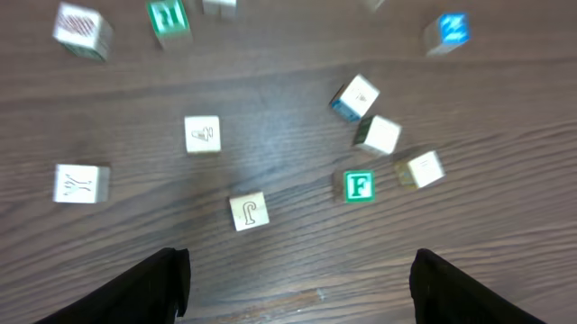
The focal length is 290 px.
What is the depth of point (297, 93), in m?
0.30
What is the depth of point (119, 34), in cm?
27.4
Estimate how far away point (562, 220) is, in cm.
36.0
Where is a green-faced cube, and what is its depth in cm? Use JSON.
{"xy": [167, 13], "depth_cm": 25.3}
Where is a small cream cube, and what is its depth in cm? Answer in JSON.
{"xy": [380, 130], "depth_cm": 28.6}
